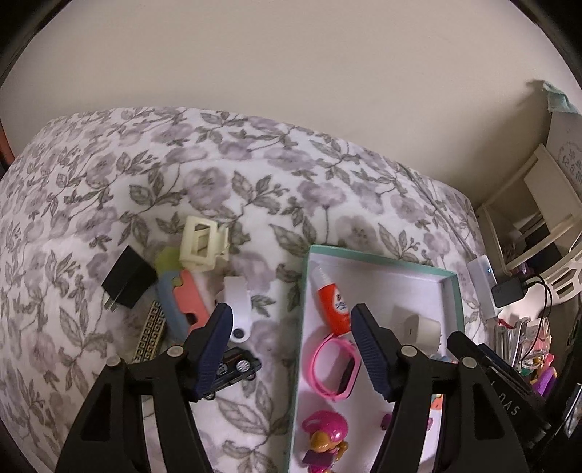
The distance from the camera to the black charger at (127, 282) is 6.3 inches.
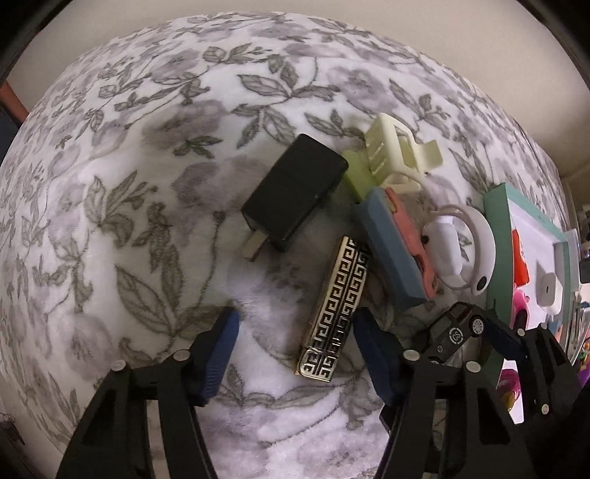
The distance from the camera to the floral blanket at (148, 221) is 4.9 inches.
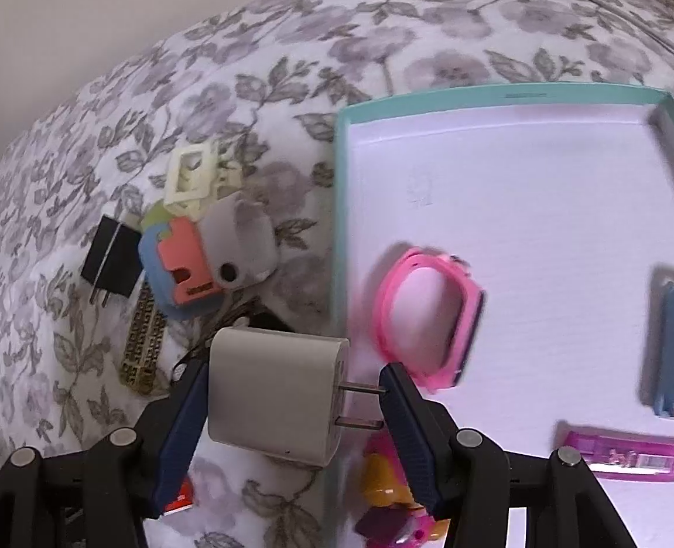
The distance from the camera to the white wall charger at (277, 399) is 3.9 inches.
